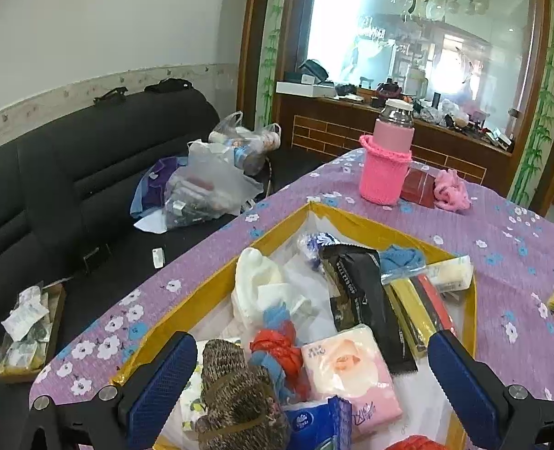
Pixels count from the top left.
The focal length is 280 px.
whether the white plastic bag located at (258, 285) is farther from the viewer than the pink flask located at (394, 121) no
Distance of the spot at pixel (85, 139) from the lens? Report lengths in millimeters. Looks like 835 mm.
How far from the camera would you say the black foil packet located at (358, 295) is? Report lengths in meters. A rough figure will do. About 0.24 m.
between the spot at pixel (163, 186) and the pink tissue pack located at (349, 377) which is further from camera The spot at pixel (163, 186), by depth.
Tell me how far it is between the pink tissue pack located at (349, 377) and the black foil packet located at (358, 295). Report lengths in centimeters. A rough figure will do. approx 8 cm
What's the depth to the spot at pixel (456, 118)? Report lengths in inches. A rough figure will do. Estimated at 40 in.
